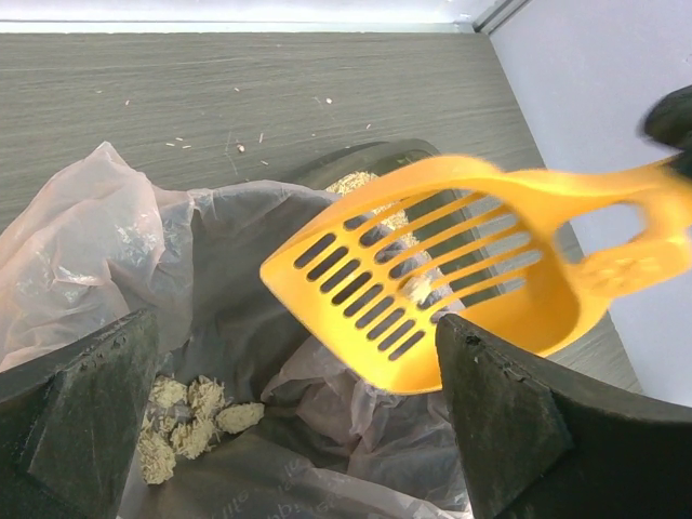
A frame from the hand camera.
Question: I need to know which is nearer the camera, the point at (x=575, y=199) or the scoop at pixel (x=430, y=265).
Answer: point at (x=575, y=199)

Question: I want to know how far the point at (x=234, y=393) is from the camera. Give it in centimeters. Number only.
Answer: 40.4

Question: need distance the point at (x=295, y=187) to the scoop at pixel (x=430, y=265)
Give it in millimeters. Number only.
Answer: 92

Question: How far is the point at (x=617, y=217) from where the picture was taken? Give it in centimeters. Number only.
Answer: 76.8

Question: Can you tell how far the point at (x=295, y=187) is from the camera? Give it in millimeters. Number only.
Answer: 243

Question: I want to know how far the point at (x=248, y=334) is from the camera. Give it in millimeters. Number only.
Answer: 363

